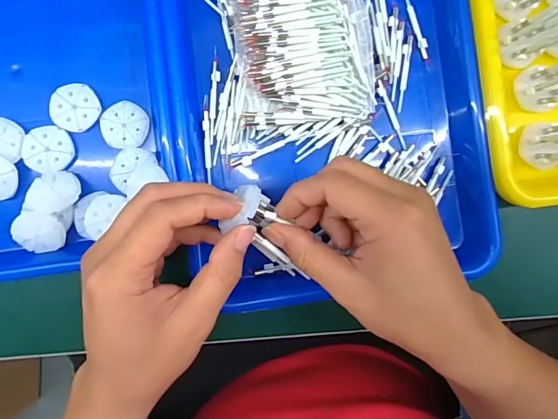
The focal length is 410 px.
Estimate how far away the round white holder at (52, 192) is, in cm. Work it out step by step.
Edges: (26, 193), (81, 193)
Actual span ≈ 4.3 cm
Apparent span = 81 - 26 = 55 px
Depth = focal length · actual span / apparent span = 410 · 4.3 / 55 = 32.1 cm
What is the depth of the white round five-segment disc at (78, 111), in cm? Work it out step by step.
Edges: (48, 108), (101, 108)
Actual span ≈ 4.3 cm
Apparent span = 101 - 48 = 53 px
Depth = focal length · actual span / apparent span = 410 · 4.3 / 53 = 33.3 cm
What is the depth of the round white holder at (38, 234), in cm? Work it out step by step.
Edges: (10, 232), (66, 232)
Actual span ≈ 4.4 cm
Apparent span = 66 - 10 = 56 px
Depth = focal length · actual span / apparent span = 410 · 4.4 / 56 = 32.2 cm
